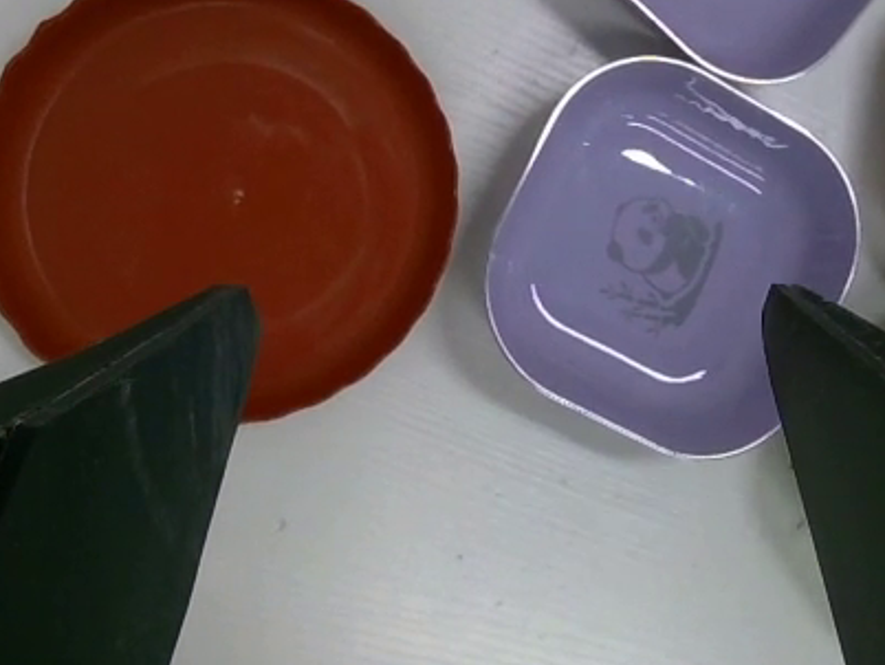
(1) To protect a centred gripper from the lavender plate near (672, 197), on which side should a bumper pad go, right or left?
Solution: right
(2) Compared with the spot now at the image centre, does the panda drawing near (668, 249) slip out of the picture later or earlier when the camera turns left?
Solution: earlier
